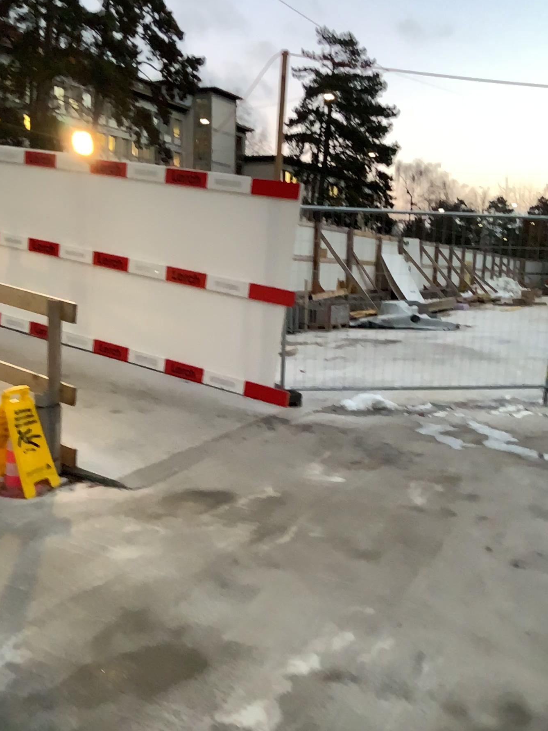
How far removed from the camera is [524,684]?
2389 mm

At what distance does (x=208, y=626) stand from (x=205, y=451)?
90.4 inches

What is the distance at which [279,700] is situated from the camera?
221 cm

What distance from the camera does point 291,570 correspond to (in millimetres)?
3124

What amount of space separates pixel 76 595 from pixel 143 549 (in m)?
0.51

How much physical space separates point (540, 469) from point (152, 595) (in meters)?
3.21

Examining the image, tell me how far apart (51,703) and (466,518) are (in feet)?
8.36

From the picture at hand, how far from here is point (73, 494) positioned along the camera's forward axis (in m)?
3.93

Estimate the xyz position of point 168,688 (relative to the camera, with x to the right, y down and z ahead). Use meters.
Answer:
(-0.36, 1.10, 2.24)

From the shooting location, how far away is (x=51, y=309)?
159 inches

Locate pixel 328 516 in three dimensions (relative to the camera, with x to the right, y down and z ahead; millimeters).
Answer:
(317, 877, 3815)

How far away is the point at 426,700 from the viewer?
7.42 ft

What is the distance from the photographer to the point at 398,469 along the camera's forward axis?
472 cm

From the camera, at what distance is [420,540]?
11.6 ft

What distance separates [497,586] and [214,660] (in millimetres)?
1449

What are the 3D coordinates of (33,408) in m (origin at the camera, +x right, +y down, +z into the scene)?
(-1.60, 0.29, 4.37)

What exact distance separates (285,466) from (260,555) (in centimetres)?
142

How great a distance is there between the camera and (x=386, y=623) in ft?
8.91
